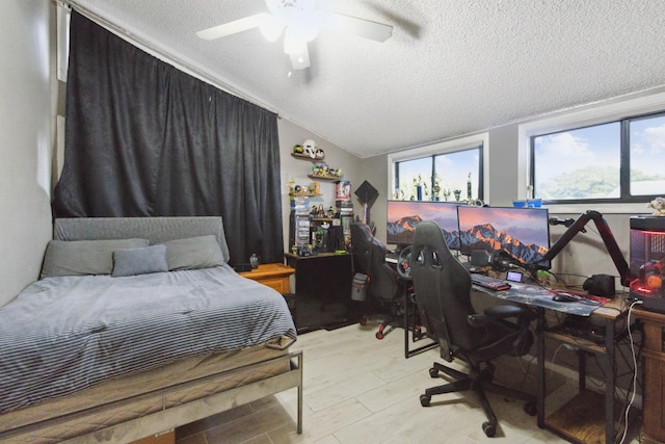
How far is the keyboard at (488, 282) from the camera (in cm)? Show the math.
Endpoints: (471, 277), (510, 288)
Actual size ≈ 28.3 cm
Apparent size = √((510 - 471)² + (288 - 277)²) = 41 px
Focal length ≈ 290 px
Distance = focal length × actual size / apparent size = 290 × 28.3 / 41 = 200.2 cm
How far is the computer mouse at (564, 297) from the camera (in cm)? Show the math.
Endpoints: (552, 298), (579, 298)
Actual size ≈ 15.7 cm
Apparent size = 579 - 552 = 27 px
Distance = focal length × actual size / apparent size = 290 × 15.7 / 27 = 168.6 cm
